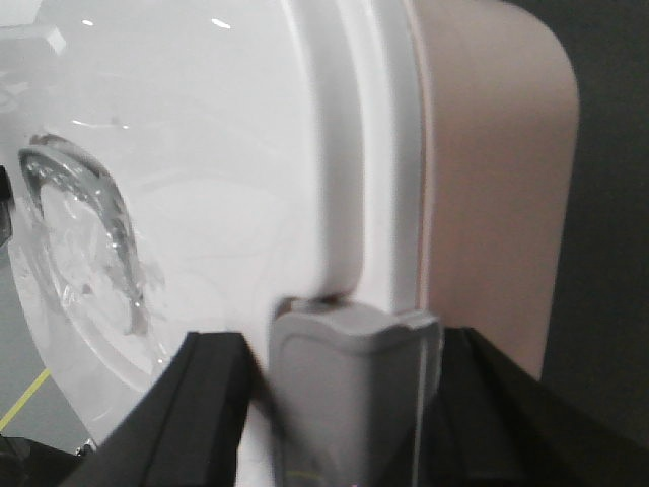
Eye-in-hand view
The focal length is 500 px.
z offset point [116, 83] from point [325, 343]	42mm.
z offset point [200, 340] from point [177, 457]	31mm.
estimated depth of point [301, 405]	94mm.
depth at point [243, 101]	95mm.
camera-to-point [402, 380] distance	85mm.
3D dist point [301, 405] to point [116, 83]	90mm.
